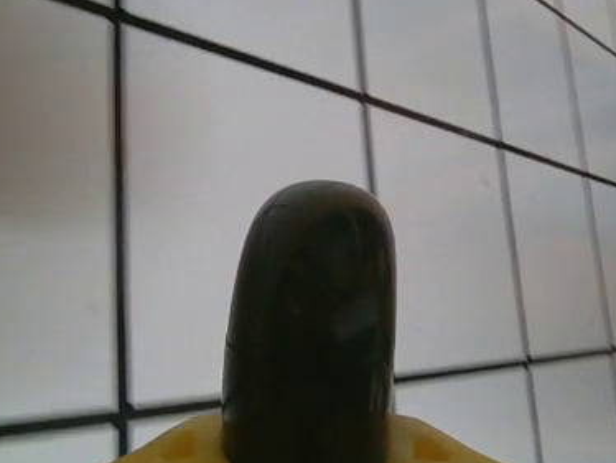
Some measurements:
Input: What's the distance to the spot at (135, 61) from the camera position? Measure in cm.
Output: 16.7 cm
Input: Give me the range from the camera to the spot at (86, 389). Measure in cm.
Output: 14.3 cm
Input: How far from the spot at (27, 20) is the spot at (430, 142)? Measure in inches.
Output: 6.5 in
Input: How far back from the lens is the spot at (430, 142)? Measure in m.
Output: 0.264 m
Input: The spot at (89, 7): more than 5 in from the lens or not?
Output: yes
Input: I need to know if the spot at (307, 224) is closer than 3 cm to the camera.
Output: no
